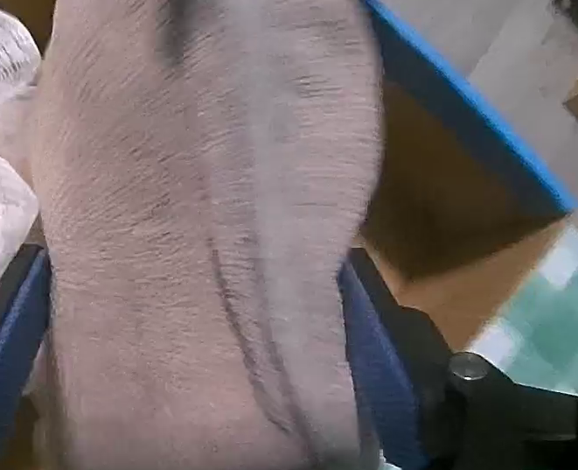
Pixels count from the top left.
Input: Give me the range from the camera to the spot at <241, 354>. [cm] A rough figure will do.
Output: 11 centimeters
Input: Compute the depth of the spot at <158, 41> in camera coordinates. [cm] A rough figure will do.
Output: 11 centimeters
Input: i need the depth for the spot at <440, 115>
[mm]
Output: 167 millimeters
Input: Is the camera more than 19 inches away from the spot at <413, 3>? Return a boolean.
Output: true
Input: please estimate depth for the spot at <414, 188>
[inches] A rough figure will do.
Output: 9 inches
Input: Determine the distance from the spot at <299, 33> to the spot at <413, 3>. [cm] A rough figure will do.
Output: 99 centimeters
